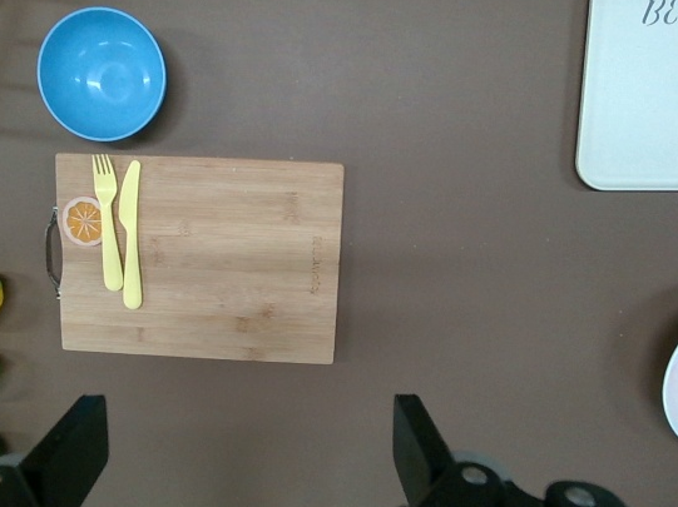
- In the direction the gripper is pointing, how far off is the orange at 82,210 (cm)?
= 39
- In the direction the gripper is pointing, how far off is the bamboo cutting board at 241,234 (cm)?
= 39
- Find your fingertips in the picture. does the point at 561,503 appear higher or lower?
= lower
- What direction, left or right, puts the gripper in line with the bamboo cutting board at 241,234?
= left
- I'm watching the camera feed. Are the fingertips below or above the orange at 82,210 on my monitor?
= below
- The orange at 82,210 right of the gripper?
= nope
